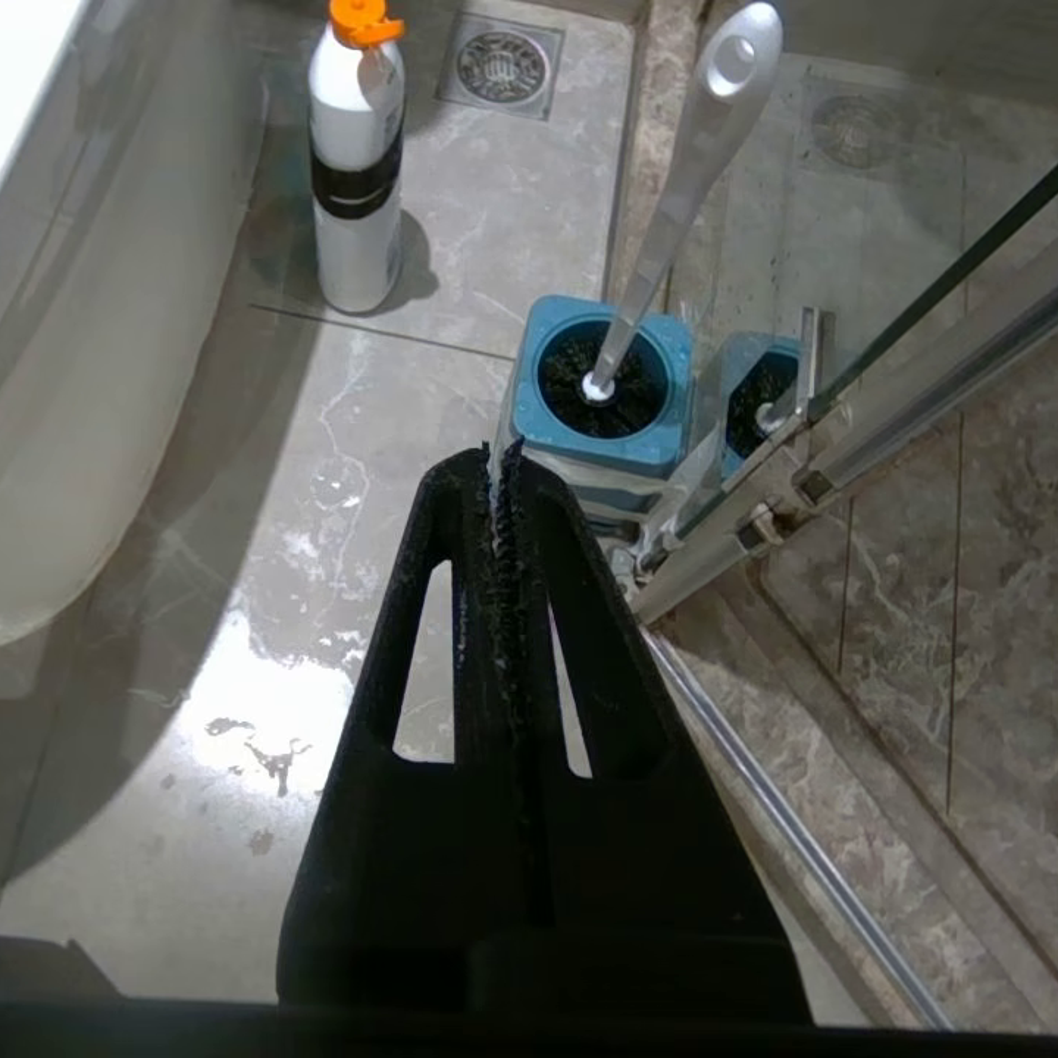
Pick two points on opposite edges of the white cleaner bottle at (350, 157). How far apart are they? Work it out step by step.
Real size ≈ 5.9 cm
Edges: (310, 157), (403, 157)
Size in the image = 403 - 310 = 93 px
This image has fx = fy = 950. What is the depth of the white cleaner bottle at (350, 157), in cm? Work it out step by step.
Depth = focal length * real size / size in the image = 950 * 5.9 / 93 = 60.3 cm
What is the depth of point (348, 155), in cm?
58.4
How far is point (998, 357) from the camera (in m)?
0.27
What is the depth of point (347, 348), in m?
0.75
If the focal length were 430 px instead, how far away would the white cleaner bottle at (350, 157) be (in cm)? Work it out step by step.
Depth = focal length * real size / size in the image = 430 * 5.9 / 93 = 27.3 cm
